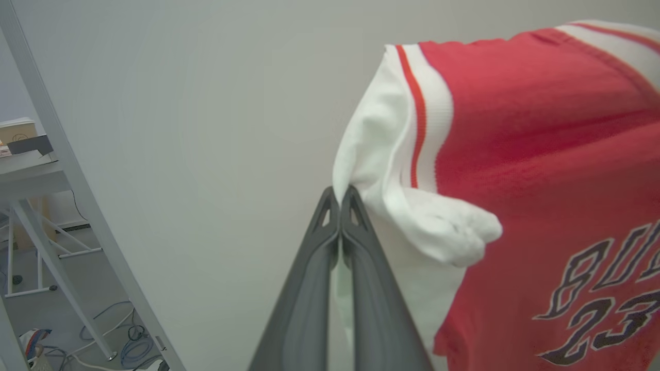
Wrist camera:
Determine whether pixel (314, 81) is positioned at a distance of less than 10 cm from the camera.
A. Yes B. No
B
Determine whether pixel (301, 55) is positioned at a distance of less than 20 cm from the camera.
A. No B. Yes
A
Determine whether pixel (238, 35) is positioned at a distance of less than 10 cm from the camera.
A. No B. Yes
A
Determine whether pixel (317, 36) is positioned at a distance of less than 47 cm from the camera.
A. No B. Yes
B
